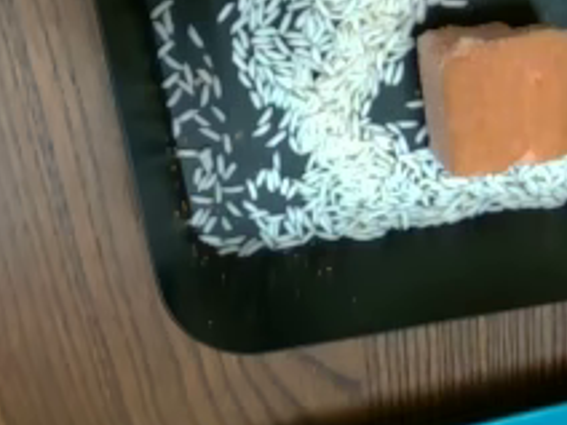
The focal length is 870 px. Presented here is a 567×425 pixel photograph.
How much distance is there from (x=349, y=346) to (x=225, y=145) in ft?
0.270

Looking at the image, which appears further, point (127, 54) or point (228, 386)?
point (228, 386)

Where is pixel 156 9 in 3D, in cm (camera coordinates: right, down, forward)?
(-3.5, -5.5, 23.3)

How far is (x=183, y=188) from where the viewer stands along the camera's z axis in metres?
0.255

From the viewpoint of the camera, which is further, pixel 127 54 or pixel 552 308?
pixel 552 308

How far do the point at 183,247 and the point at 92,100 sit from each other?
52mm

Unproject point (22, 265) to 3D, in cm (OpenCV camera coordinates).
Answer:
(-8.0, 1.6, 26.1)

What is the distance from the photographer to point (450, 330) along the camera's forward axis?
0.955 ft

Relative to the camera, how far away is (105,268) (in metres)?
0.264

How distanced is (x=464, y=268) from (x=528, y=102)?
58 millimetres

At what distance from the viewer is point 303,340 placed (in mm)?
263

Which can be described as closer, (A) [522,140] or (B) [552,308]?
(A) [522,140]

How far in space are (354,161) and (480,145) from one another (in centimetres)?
3.7

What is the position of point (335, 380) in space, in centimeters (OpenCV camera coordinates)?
(1.7, 5.6, 29.4)

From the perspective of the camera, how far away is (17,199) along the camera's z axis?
0.823 feet

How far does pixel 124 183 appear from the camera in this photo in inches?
9.97

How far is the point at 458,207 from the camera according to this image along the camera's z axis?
0.879 ft

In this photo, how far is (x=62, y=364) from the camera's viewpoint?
0.277m

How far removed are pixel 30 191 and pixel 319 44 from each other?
0.094 meters

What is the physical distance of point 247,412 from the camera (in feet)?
0.967

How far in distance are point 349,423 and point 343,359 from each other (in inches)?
1.04
